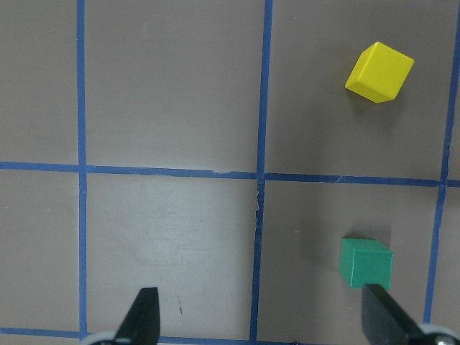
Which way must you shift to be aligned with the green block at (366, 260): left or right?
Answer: right
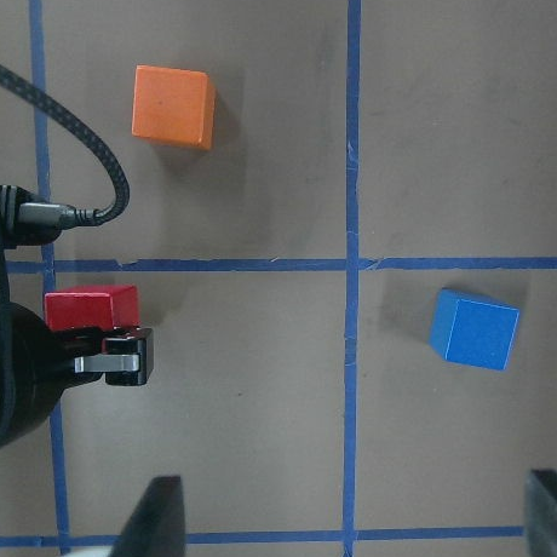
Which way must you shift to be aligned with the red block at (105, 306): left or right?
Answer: left
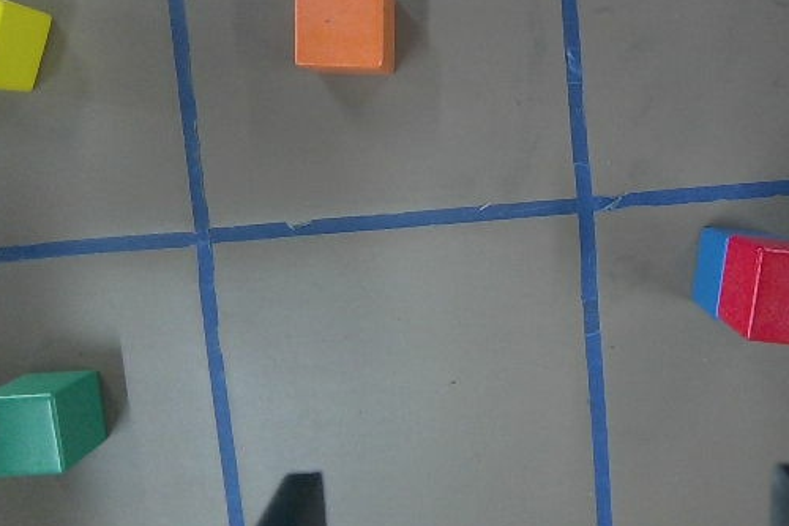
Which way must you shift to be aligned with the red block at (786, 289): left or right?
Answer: right
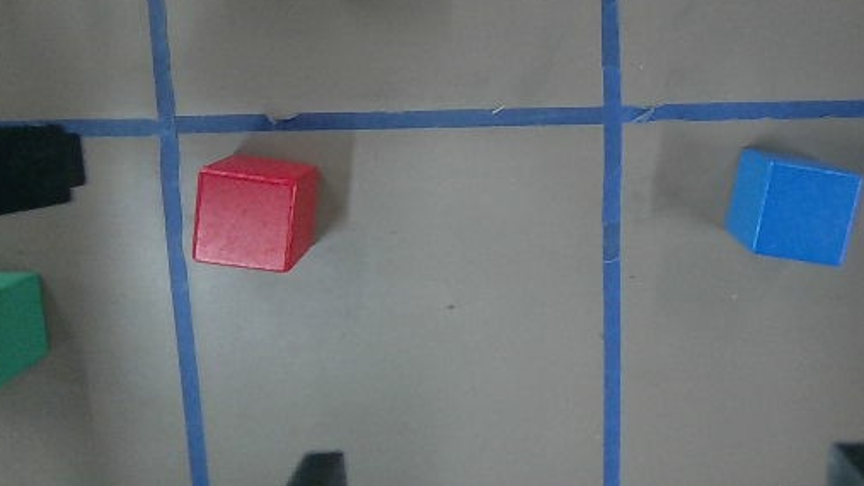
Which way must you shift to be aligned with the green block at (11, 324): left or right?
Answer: left
